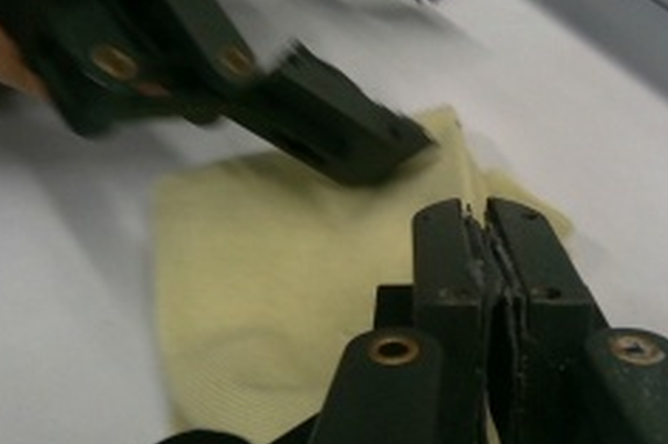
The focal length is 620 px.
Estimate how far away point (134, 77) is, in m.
0.113
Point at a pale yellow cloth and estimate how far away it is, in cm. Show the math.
Pixel: (281, 244)
Edges: (162, 352), (459, 135)
Apparent span = √((459 − 162)² + (352 − 135)²) = 368 px
Real span ≈ 9.2 cm
Depth = focal length × real span / apparent span = 620 × 9.2 / 368 = 15.5 cm
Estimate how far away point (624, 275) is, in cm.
15.1
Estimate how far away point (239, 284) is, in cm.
14.6
